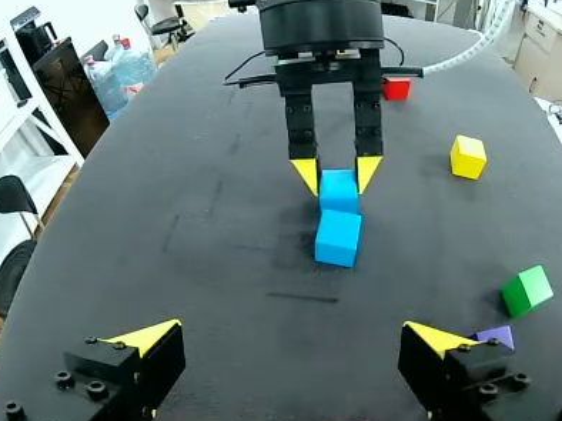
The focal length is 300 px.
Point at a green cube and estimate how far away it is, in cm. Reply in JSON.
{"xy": [528, 288], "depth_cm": 17.2}
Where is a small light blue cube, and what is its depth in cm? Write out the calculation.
Position in the image: (338, 230)
Endpoints: (333, 263), (341, 212)
Apparent size = sqrt((341 - 333)**2 + (263 - 212)**2) = 52 px
True size ~ 3.8 cm
Distance from the camera = focal length * true size / apparent size = 300 * 3.8 / 52 = 21.9 cm
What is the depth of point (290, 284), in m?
0.23
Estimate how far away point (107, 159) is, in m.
0.33
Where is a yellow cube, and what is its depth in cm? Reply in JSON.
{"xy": [468, 151], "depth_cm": 25.4}
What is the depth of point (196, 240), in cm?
25.3
